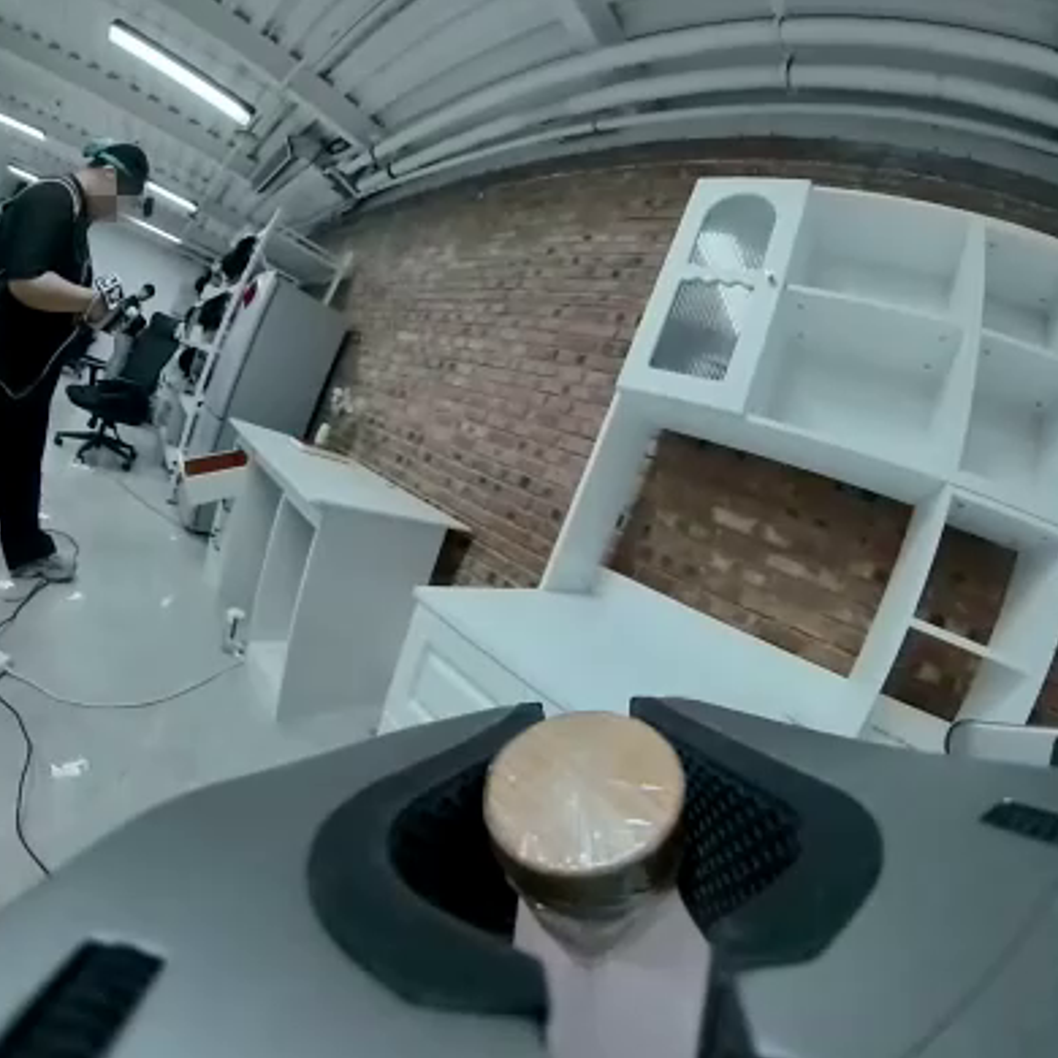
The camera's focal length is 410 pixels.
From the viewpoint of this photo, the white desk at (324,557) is 1041mm away.
